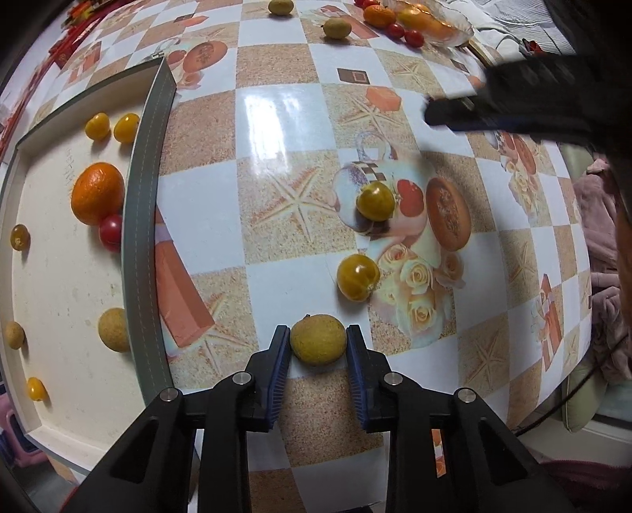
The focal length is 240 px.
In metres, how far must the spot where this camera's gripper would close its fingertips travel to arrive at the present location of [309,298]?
0.019

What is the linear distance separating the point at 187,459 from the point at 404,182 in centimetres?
18.1

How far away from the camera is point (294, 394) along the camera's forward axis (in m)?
0.127

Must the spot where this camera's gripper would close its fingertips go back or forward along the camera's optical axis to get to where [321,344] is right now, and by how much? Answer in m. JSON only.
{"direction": "back", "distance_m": 0.025}

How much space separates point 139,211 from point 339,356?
12.7 cm

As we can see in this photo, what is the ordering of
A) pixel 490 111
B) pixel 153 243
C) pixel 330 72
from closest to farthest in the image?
pixel 490 111
pixel 153 243
pixel 330 72

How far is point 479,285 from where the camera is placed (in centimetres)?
15.2

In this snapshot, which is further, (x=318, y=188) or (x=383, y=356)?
(x=318, y=188)

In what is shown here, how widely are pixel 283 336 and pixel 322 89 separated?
0.172 metres

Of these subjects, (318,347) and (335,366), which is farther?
(335,366)

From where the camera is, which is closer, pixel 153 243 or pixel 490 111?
pixel 490 111

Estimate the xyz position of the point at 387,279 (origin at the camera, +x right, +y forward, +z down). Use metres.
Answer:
(0.041, 0.141, 0.006)

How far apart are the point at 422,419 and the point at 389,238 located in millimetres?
108

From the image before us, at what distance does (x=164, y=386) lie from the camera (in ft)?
0.330

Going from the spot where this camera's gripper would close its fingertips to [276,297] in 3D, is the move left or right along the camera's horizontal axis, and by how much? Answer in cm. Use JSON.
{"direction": "left", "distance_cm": 2.2}

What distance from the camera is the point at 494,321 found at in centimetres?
15.2

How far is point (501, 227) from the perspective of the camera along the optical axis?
6.35 inches

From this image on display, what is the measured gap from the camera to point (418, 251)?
0.478ft

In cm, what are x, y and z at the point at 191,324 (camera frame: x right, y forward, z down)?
(-7.1, 12.1, 3.1)

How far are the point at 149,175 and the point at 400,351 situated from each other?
0.609 feet

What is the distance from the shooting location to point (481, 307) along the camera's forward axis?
15.1 centimetres

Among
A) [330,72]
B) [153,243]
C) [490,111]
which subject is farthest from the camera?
[330,72]

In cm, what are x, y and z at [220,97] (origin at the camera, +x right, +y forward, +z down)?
(-7.1, 13.5, -12.5)

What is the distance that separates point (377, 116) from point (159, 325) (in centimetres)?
20.2

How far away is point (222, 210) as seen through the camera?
13.0 centimetres

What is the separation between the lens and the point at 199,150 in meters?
0.130

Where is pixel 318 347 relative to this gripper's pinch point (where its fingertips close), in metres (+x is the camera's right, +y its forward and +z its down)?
(0.000, -0.025, 0.000)
